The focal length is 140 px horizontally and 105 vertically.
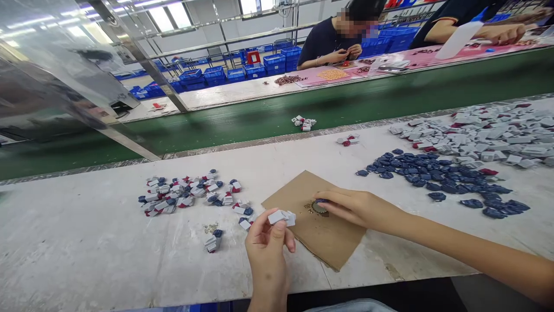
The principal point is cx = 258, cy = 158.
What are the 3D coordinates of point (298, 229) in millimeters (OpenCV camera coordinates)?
(76, 178, 258)

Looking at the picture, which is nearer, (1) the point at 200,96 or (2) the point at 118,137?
(2) the point at 118,137

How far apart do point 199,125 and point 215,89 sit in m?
0.467

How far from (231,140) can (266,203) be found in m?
0.313

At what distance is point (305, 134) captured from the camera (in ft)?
1.473

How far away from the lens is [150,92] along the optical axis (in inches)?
138.83

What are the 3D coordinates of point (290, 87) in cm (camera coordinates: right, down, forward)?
(18.2, -52.1, 76.0)

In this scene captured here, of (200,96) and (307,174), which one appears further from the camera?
(200,96)

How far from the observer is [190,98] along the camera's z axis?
86.7 cm

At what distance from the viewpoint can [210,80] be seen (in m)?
3.114

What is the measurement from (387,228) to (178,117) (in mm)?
947

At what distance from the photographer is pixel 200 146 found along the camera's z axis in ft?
1.655

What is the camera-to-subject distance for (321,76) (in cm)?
80.1

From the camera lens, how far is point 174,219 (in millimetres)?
313

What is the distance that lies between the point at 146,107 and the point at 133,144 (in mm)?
808

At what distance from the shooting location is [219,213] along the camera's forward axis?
307mm

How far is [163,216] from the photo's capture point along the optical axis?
1.049 ft

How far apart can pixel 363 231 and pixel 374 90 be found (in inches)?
38.45

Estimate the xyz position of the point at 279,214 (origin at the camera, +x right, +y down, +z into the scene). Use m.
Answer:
(0.030, 0.102, 0.188)

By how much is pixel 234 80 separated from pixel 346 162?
373.2 centimetres
